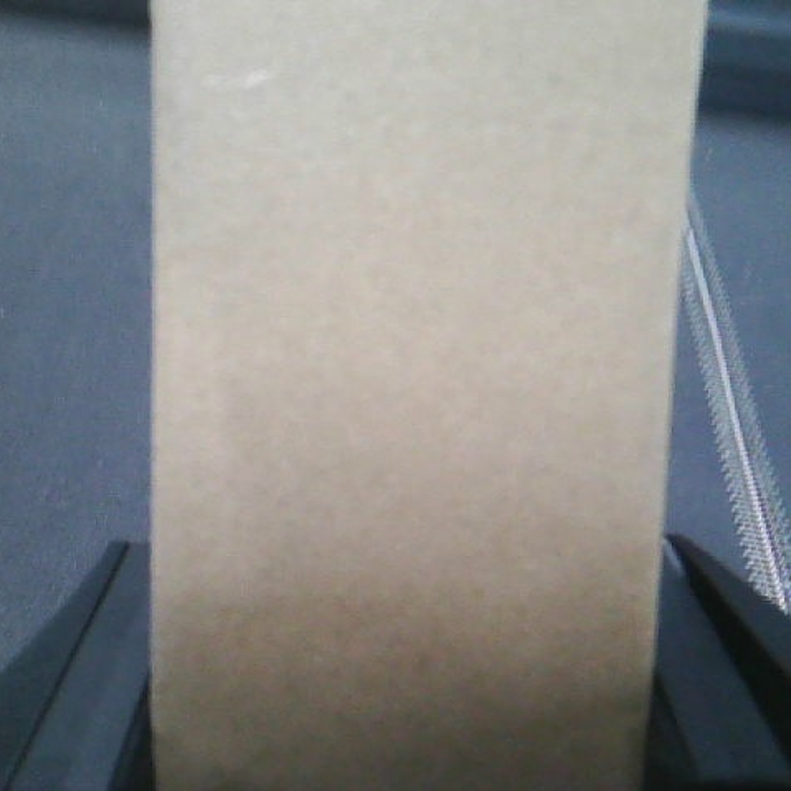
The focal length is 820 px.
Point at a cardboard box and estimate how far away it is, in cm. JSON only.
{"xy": [419, 399], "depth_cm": 7.5}
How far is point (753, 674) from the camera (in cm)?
7.7
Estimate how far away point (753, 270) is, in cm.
61.5
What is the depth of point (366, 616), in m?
0.076
